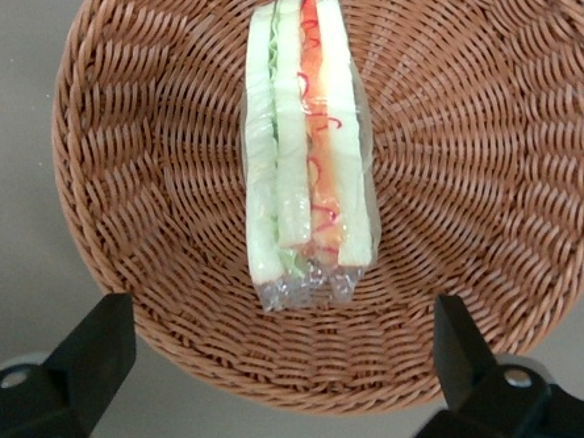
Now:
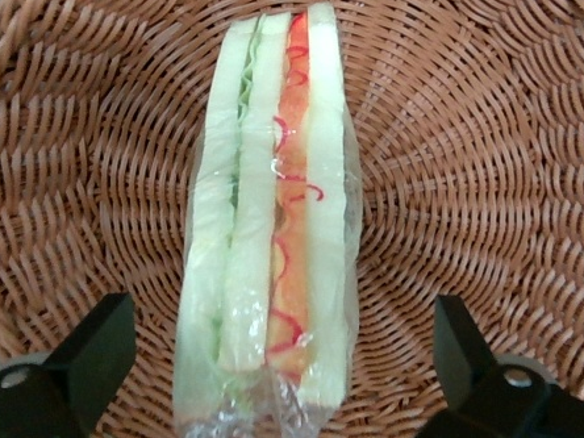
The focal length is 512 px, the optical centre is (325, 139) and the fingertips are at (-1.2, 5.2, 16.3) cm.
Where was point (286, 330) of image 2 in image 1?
[325, 217]
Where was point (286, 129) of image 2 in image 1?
[307, 80]
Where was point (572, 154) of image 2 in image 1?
[543, 83]
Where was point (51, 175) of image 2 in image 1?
[126, 148]
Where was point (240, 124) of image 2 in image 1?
[272, 81]
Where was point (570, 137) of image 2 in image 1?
[539, 69]
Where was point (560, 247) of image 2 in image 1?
[543, 162]
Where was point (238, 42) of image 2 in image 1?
[262, 22]
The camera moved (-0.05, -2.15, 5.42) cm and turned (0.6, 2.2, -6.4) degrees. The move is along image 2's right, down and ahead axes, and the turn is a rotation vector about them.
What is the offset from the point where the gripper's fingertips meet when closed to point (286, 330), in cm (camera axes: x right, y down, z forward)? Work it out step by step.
Same point in image 1: (325, 217)
Lens distortion: small
Corrected for the turn = (325, 217) rotated by (-0.6, -2.2, 6.4) degrees = (296, 221)
Shift in y = 221 - 330 = -109 px
Pixels from centre = 221 - 139 = 82 px
Depth = (focal length · move down - pixels from centre · move ahead) / shift = (512 · (-2.15) - 82 · 5.42) / (-109) = (-1100.8 - 444.44) / (-109) = -1545.24 / (-109) = 14.2 cm
Right of the camera = (x - centre x) · depth / focal length = (286 - 325) · 14.2 / 512 = -1.1 cm
Down from the camera = (y - centre y) · depth / focal length = (330 - 139) · 14.2 / 512 = 5.3 cm
Offset = (right, down, depth) - fingertips = (-1.1, 5.3, 14.2) - (-1.2, 5.2, 16.3) = (0.1, 0.1, -2.1) cm
Between the fingers? yes
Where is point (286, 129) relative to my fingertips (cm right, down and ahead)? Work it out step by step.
Same point in image 1: (307, 80)
Lens distortion: small
Corrected for the turn = (307, 80) rotated by (-0.6, -2.2, 6.4) degrees = (294, 83)
Shift in y = 83 - 129 = -46 px
Pixels from centre = 83 - 139 = -56 px
Depth = (focal length · move down - pixels from centre · move ahead) / shift = (512 · (-2.15) - (-56) · 5.42) / (-46) = (-1100.8 - (-303.52)) / (-46) = -797.28 / (-46) = 17.3 cm
Right of the camera = (x - centre x) · depth / focal length = (286 - 325) · 17.3 / 512 = -1.3 cm
Down from the camera = (y - centre y) · depth / focal length = (129 - 139) · 17.3 / 512 = -0.3 cm
Offset = (right, down, depth) - fingertips = (-1.3, -0.3, 17.3) - (-1.2, 5.2, 16.3) = (-0.1, -5.5, 1.0) cm
Between the fingers? no
